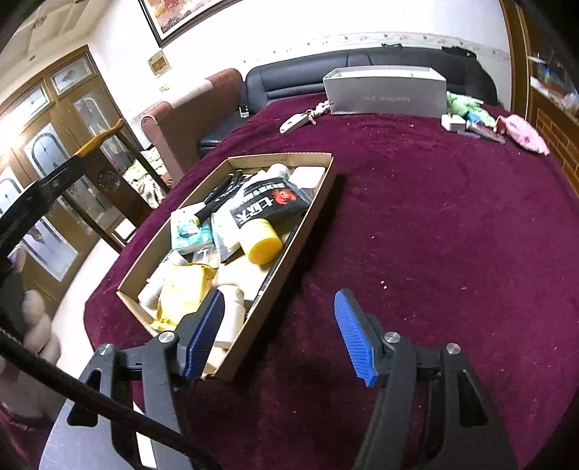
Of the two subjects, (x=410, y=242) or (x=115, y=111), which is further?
(x=115, y=111)

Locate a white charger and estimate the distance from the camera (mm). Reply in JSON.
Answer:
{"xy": [452, 122], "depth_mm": 305}

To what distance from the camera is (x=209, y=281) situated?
22.5cm

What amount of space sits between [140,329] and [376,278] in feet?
0.950

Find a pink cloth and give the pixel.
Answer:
[525,136]

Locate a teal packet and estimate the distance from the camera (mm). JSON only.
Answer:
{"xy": [188, 231], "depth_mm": 282}

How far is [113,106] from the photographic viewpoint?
5.872ft

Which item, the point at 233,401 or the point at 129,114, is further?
the point at 129,114

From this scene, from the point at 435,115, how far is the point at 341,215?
15.08 inches

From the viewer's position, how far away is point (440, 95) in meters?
0.312

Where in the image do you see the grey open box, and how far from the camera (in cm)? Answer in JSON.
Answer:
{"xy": [385, 95], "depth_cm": 38.0}

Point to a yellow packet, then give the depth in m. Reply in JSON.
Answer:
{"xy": [185, 293], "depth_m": 0.205}

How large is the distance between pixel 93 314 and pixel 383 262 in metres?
0.443

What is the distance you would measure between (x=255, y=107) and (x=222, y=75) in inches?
15.10

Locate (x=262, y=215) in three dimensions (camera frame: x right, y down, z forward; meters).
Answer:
(-0.018, -0.027, 0.252)

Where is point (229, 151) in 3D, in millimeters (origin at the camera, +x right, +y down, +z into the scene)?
(-113, -206, 487)

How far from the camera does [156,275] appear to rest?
253 millimetres

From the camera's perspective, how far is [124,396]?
50 mm

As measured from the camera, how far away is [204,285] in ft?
0.703

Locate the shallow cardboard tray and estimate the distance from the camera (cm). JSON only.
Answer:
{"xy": [318, 203], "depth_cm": 26.6}

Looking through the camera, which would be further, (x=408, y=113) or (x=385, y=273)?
(x=408, y=113)

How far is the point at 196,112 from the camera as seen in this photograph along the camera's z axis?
120.3cm

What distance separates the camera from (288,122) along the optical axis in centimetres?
48.0
